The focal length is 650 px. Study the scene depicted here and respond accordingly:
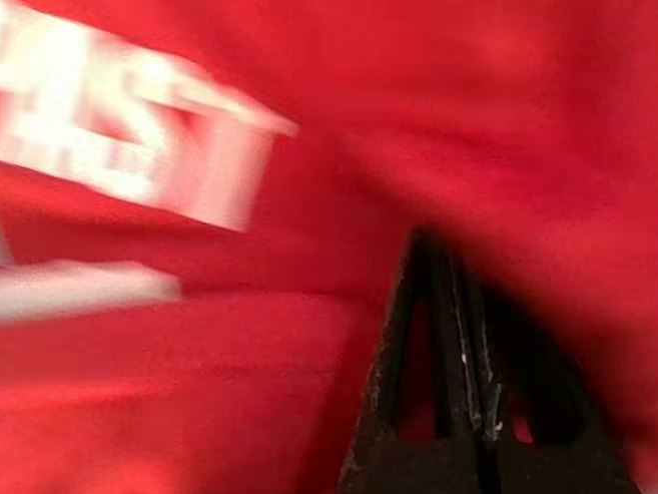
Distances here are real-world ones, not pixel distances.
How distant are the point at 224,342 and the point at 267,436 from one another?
20 millimetres

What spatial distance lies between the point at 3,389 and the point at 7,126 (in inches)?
1.86

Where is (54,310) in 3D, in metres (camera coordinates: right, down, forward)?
(-0.047, 0.011, 0.117)

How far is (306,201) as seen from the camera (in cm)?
10.6

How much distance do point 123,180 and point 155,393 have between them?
3.8 centimetres

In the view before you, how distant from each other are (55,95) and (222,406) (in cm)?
5.8

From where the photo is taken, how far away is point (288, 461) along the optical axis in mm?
122

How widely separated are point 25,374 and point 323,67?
2.95 inches

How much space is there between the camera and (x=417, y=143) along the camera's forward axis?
99 millimetres

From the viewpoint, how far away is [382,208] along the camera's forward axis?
0.342ft

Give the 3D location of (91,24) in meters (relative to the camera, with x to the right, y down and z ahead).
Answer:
(-0.035, -0.034, 0.101)

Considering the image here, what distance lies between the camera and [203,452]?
0.12 meters

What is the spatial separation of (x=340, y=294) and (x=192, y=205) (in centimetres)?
2.8

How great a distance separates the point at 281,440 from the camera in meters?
0.12

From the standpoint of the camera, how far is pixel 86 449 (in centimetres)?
12.5

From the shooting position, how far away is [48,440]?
124 mm

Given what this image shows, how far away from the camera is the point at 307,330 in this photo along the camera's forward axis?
0.11 meters

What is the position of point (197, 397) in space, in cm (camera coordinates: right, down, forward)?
(-2.3, 2.6, 11.7)
